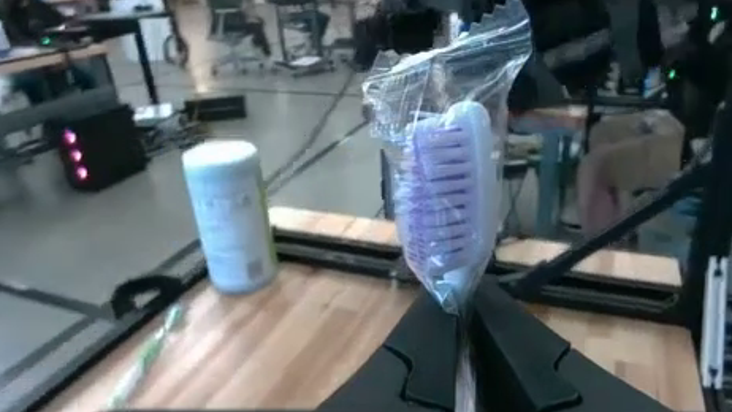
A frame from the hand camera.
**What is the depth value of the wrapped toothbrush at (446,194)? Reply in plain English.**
From the viewpoint of this photo, the wrapped toothbrush at (446,194) is 9.4 centimetres away.

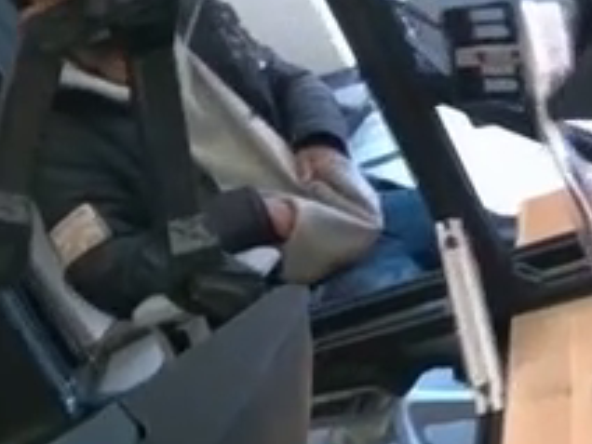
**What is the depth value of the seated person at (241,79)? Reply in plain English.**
From the viewpoint of this photo, the seated person at (241,79) is 165.5 centimetres away.

